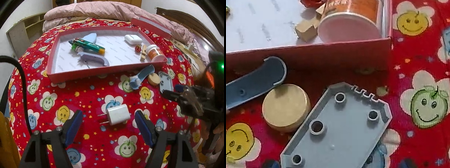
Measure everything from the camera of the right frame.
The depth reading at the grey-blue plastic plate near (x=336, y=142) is 134 mm.
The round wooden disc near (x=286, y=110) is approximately 31 mm in width.
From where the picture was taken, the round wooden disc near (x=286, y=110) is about 138 mm away.
